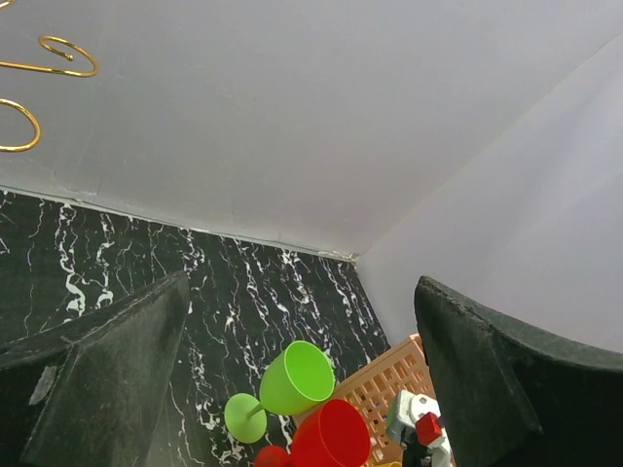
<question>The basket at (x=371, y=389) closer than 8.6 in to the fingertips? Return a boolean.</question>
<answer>False</answer>
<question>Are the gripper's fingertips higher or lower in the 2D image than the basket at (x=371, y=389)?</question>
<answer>Higher</answer>
